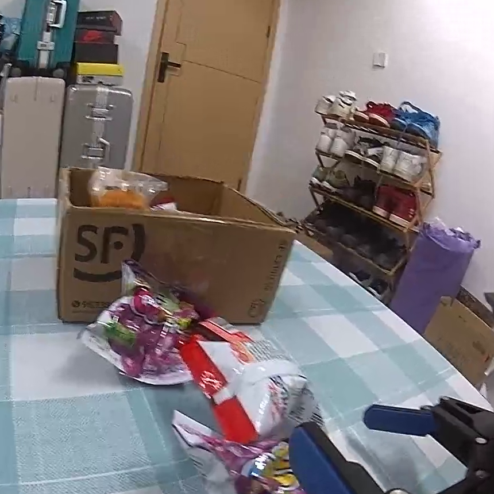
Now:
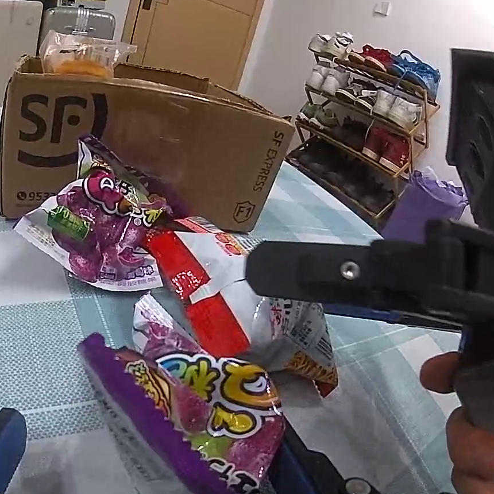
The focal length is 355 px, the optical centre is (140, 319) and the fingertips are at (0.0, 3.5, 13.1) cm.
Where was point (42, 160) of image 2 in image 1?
[92, 276]
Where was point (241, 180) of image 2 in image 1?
[254, 282]
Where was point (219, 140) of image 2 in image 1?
[235, 253]
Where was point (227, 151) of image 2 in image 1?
[241, 261]
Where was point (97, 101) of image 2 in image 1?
[136, 230]
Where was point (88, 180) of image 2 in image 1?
[133, 298]
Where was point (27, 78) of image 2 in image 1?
[80, 211]
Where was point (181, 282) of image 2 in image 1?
[207, 386]
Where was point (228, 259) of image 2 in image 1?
[241, 368]
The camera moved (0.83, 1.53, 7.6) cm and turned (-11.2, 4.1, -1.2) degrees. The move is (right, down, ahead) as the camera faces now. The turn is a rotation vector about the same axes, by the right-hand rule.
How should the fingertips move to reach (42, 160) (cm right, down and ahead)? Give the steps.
Match in image 1: (92, 276)
Lens distortion: too large to triangulate
Depth ≈ 25.0 cm
Right of the camera ≈ -7.7 cm
Down from the camera ≈ -12.5 cm
Offset = (right, down, depth) − fingertips = (-7.7, -12.5, 25.0) − (0.0, 3.5, 13.1) = (-7.7, -16.0, 11.9) cm
If I closed now, would that point be between the fingertips? no
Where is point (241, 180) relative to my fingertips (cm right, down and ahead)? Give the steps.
Match in image 1: (254, 282)
Lens distortion: too large to triangulate
Depth ≈ 30.3 cm
Right of the camera ≈ 9.4 cm
Down from the camera ≈ -13.0 cm
Offset = (right, down, depth) − fingertips = (9.4, -13.0, 30.3) − (0.0, 3.5, 13.1) = (9.4, -16.5, 17.2) cm
If I closed now, would that point be between the fingertips? no
